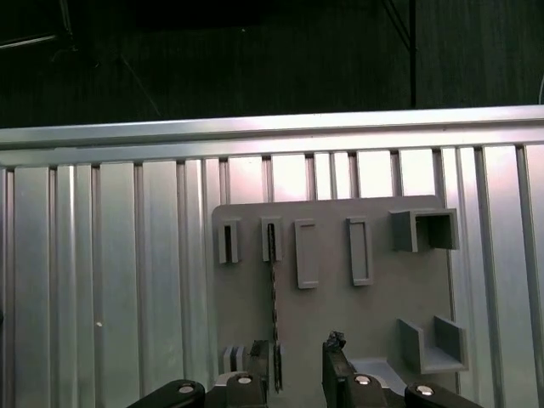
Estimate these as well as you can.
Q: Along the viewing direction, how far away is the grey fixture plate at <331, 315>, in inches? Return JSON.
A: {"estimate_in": 11.7}
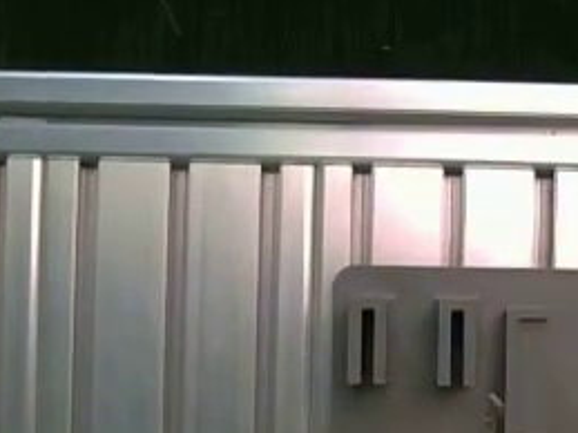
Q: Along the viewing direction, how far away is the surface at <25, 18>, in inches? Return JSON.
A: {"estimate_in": 50.5}
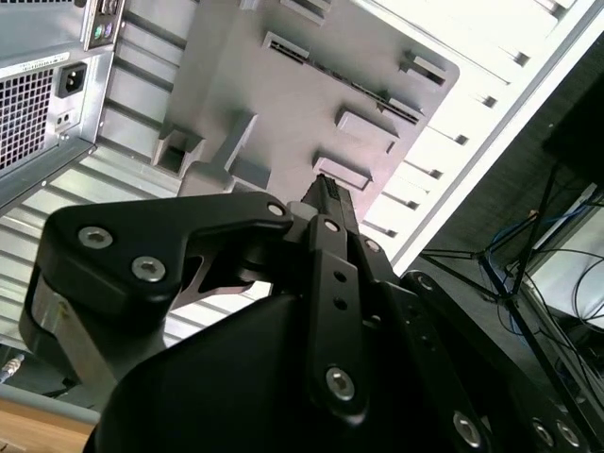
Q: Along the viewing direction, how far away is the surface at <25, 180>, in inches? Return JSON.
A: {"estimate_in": 10.9}
